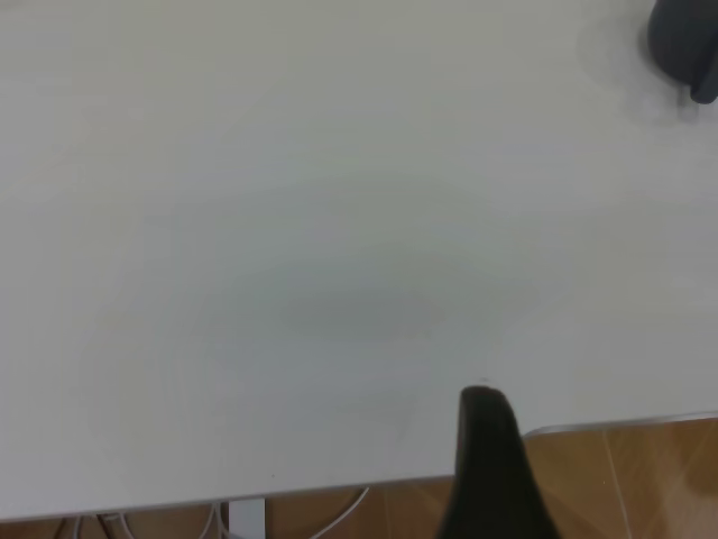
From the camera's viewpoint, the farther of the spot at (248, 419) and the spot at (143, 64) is the spot at (143, 64).
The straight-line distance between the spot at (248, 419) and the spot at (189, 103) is 27.8 cm.
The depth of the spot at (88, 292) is 51.5 cm.
